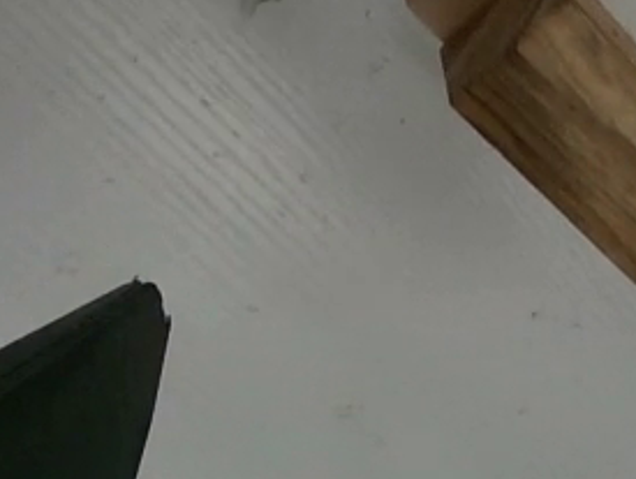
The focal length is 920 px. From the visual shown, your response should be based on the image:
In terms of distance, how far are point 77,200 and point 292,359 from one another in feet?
0.230

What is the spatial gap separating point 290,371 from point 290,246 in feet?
0.133

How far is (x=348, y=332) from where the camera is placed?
0.810ft

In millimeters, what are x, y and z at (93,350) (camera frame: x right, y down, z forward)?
(-29, 14, 126)

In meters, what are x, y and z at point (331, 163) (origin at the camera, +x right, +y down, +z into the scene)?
(0.004, -0.018, 0.220)

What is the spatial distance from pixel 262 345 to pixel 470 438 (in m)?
0.068

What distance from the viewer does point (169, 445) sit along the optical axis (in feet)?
0.890

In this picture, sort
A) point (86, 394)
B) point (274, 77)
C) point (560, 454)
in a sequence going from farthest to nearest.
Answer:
1. point (560, 454)
2. point (274, 77)
3. point (86, 394)

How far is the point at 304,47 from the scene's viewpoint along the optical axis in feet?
0.673

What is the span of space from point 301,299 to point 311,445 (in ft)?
0.168

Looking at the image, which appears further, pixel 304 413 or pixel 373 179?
pixel 304 413

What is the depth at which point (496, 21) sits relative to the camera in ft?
0.559

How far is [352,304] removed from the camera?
0.242 meters

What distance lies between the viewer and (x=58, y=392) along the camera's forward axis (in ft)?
0.376

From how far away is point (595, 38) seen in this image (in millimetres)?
156

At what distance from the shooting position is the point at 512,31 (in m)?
0.162

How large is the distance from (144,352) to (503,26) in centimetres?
8.6

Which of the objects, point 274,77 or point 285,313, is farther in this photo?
point 285,313

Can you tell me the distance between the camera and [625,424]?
261mm

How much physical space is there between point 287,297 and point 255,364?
0.079ft

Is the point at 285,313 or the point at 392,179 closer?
the point at 392,179

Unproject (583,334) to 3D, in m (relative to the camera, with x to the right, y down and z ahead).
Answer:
(0.073, 0.026, 0.244)

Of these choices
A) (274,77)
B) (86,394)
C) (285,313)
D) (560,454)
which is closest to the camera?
(86,394)
